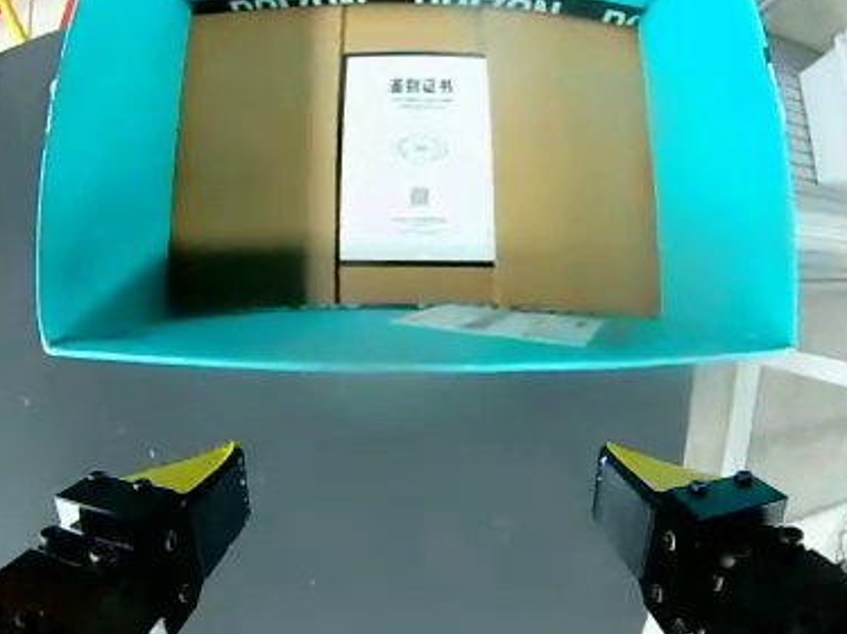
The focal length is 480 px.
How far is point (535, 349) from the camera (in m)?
0.215
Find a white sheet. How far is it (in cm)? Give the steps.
Pixel: (413, 157)
Edges: (343, 160), (492, 160)
Apparent size = 492 − 343 = 149 px
True size ≈ 11.2 cm
Depth = focal length × true size ÷ apparent size = 480 × 11.2 ÷ 149 = 36.1 cm
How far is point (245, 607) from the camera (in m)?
0.352
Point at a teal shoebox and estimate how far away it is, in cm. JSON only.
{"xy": [107, 114], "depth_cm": 24.1}
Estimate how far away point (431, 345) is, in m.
0.227
